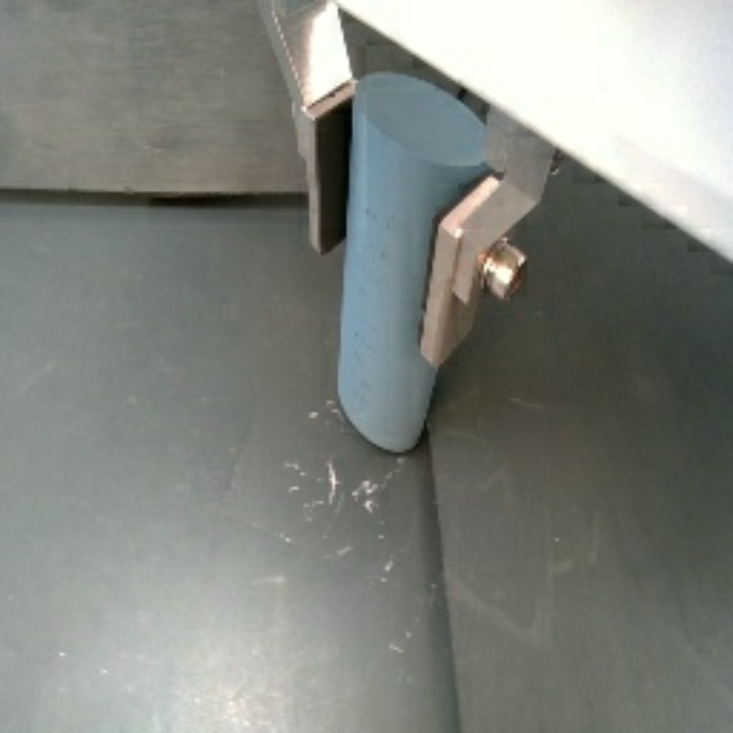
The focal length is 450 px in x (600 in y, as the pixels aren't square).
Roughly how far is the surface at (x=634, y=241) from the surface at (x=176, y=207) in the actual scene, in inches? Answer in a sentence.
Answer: Between the surface at (x=634, y=241) and the surface at (x=176, y=207), the distance is 9.1 inches.
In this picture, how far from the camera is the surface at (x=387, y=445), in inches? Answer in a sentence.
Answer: The surface at (x=387, y=445) appears at a camera distance of 7.1 inches.
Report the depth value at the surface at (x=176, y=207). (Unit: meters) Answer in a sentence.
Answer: The estimated depth of the surface at (x=176, y=207) from the camera is 0.260 meters.
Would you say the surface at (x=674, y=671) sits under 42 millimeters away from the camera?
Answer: No
